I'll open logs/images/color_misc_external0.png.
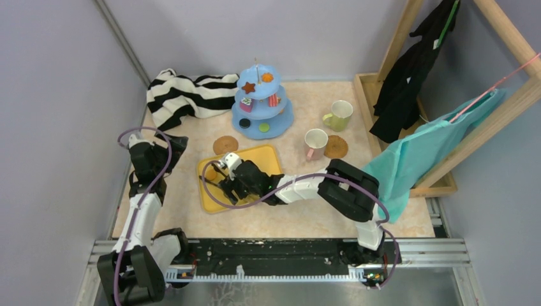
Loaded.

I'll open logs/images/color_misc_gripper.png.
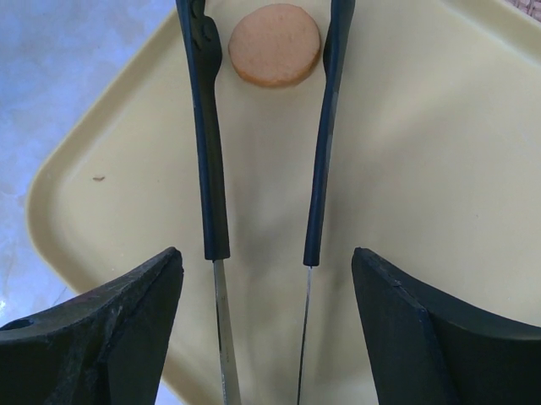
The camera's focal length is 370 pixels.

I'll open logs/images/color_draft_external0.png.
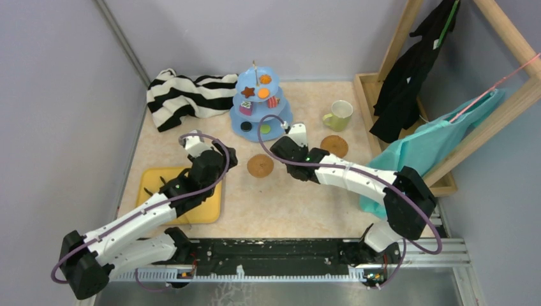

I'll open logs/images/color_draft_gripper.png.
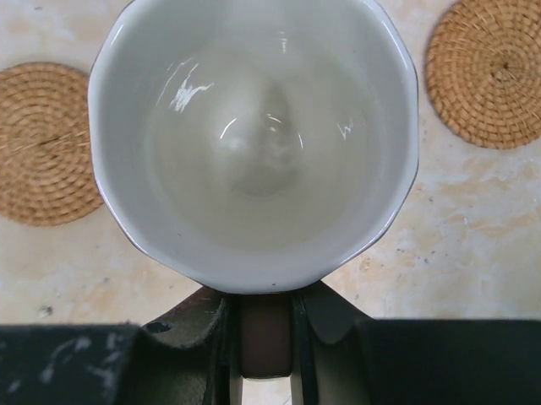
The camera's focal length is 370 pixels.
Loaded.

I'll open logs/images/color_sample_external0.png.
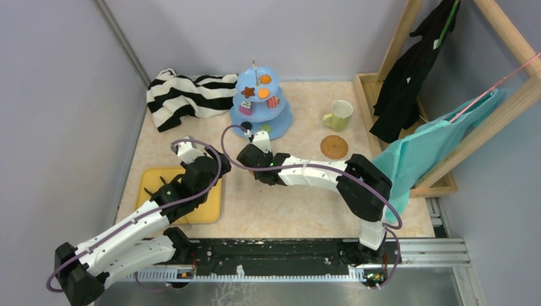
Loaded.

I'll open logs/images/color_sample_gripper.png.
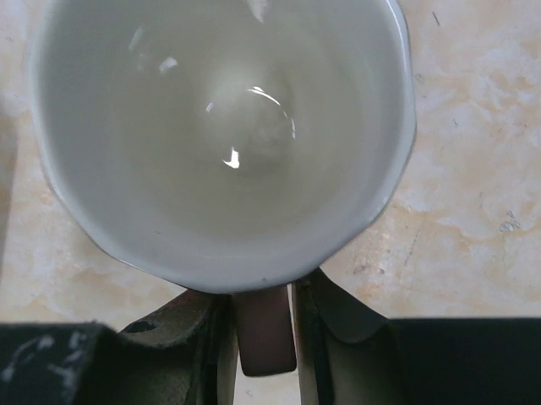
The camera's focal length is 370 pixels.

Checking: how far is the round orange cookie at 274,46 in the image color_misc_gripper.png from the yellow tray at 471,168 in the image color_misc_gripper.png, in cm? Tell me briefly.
Somewhere around 10.7 centimeters.
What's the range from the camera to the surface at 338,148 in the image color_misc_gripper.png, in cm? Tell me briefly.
17.1 centimeters, roughly.
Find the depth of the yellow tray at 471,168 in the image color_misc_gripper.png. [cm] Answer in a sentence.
I'd estimate 16.2 centimeters.
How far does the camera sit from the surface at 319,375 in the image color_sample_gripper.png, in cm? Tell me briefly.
Maybe 7.2 centimeters.
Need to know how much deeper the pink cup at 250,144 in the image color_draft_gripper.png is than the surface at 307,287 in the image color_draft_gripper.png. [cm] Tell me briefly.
About 2.4 centimeters.
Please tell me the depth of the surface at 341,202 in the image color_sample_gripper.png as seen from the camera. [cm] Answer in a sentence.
The surface at 341,202 in the image color_sample_gripper.png sits about 9.1 centimeters away.
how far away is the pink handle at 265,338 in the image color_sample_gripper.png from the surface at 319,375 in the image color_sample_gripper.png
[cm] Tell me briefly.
Somewhere around 3.0 centimeters.
